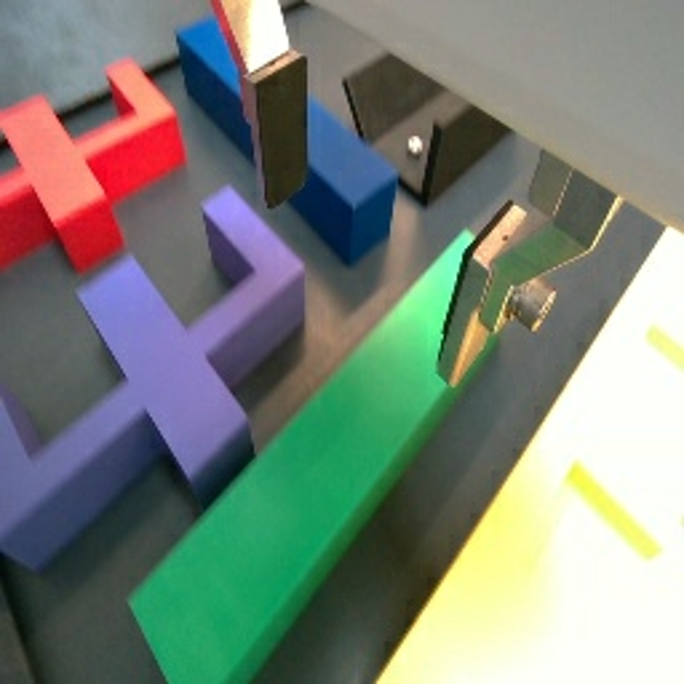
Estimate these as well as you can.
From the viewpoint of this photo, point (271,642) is 15.5 centimetres away.
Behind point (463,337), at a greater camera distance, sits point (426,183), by 15.8 centimetres.
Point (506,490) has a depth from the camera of 14.3 centimetres.
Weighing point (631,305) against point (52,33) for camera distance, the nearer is point (631,305).
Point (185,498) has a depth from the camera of 19.3 centimetres.
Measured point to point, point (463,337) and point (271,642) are 11.0 centimetres apart.
